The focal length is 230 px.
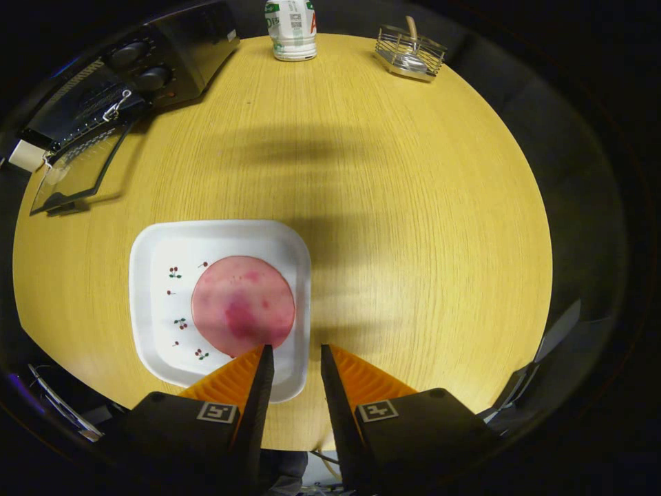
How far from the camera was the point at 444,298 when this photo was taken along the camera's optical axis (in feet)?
0.589

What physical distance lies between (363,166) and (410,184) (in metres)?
0.045

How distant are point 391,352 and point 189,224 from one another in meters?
0.216

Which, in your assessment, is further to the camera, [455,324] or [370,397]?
[455,324]

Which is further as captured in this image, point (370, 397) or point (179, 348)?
point (179, 348)

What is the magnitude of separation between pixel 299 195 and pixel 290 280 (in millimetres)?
78

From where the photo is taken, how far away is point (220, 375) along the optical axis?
0.091 meters

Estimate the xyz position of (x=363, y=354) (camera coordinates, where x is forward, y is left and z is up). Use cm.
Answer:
(17.1, -3.1, -10.3)

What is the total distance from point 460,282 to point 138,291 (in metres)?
0.296

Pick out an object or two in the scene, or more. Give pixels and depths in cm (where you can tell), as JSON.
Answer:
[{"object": "white bottle", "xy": [291, 29]}, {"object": "white plate", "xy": [156, 303], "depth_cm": 15.6}, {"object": "wire rack", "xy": [410, 52]}, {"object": "desk", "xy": [404, 227], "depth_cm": 18.1}, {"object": "food", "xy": [243, 305], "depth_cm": 15.9}, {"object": "oven", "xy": [156, 65]}]

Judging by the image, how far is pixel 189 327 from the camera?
0.155m

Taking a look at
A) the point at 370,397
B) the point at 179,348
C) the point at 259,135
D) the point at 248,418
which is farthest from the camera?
the point at 259,135

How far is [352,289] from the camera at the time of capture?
17.6 centimetres

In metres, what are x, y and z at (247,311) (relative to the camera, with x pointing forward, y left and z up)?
(0.159, 0.063, -0.056)

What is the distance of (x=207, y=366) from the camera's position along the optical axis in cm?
15.0

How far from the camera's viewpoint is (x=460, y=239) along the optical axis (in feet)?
0.599

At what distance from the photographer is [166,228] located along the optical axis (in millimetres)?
163

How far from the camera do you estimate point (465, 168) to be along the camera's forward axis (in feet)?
0.615
